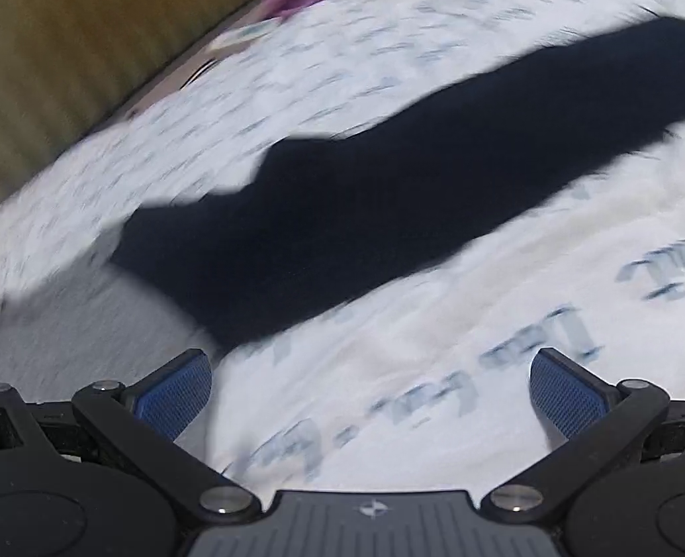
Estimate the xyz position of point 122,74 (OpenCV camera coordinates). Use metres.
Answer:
(-0.553, -0.491, 1.066)

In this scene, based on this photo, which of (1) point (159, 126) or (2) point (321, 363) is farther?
(1) point (159, 126)

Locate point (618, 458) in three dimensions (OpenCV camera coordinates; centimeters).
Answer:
(4.2, 2.9, 6.5)

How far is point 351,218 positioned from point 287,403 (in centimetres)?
9.8

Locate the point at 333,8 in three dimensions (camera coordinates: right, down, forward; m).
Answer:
(-0.015, -0.345, 0.569)

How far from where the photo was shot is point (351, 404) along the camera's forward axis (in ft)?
0.57

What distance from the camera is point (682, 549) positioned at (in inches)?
1.61

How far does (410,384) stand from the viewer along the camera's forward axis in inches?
6.64

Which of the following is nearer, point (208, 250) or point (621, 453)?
point (621, 453)

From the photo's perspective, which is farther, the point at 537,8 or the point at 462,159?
the point at 537,8

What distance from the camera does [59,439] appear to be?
8.0 centimetres

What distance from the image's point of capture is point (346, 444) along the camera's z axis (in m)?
0.16

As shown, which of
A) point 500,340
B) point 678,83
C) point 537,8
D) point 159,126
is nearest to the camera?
point 500,340

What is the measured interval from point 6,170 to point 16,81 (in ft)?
0.66

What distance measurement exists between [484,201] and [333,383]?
10.1 cm

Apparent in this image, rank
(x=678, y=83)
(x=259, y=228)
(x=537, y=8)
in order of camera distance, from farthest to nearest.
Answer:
(x=537, y=8), (x=259, y=228), (x=678, y=83)

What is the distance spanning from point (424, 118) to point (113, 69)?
1.08m

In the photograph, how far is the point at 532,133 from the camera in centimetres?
21.8

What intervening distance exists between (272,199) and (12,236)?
0.53m

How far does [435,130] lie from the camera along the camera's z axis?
25.2 centimetres

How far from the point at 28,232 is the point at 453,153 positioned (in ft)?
1.82

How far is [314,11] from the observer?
57.5 cm

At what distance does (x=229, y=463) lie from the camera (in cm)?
17.8
